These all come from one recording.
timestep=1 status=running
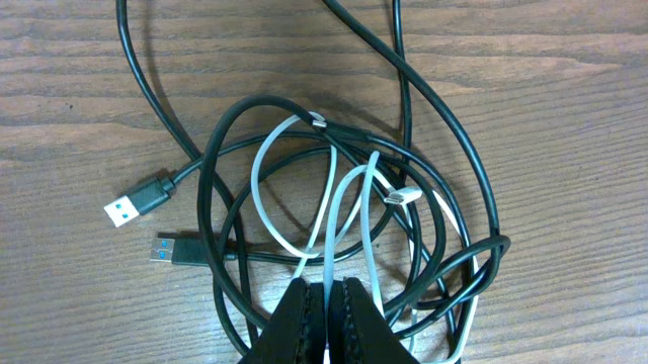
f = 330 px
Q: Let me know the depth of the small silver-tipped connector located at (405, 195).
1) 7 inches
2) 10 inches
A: 1
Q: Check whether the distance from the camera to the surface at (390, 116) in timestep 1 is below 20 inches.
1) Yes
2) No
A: 1
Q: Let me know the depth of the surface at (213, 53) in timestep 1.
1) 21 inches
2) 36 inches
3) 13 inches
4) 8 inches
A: 4
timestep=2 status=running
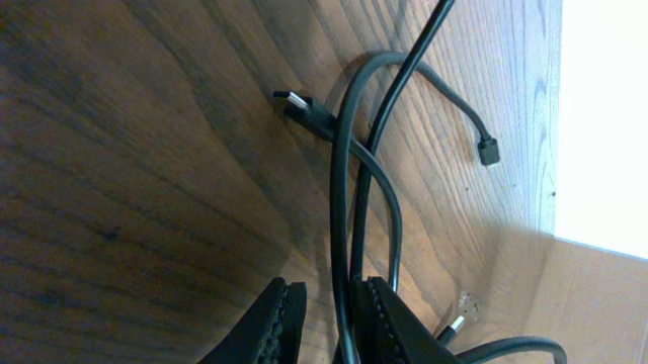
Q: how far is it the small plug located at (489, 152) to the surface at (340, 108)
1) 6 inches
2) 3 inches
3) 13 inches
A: 1
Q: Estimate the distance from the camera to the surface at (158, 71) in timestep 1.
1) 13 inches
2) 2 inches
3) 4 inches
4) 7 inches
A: 4
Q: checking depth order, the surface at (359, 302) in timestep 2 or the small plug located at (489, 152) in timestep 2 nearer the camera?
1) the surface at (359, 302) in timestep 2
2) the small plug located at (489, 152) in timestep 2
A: 1
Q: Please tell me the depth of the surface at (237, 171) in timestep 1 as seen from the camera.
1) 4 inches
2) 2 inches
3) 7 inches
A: 3
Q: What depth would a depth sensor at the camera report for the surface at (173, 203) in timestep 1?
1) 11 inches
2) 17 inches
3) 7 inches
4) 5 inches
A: 3
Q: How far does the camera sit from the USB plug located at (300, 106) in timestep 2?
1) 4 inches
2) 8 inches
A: 1
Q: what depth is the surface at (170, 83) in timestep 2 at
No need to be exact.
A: 3 inches
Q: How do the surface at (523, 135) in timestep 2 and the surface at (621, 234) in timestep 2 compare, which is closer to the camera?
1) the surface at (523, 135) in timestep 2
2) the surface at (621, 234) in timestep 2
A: 1
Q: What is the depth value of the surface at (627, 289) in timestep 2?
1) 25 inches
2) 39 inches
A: 1
